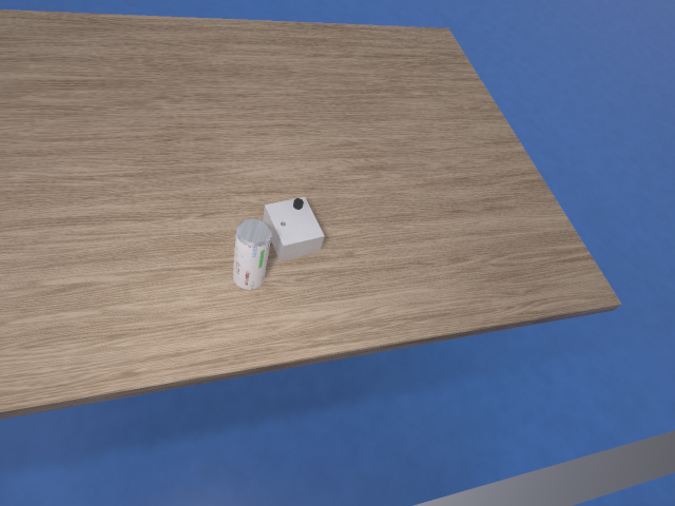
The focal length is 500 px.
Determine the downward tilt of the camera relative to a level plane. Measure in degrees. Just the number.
53
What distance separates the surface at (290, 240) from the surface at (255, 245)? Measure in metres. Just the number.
0.128
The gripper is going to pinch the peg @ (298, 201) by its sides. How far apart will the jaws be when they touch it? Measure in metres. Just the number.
0.018
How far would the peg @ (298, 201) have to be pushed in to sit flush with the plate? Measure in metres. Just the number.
0.011
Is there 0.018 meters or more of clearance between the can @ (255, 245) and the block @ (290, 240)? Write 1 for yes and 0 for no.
1
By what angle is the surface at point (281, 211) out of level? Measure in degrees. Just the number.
0
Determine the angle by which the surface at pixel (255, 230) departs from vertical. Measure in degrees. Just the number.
90
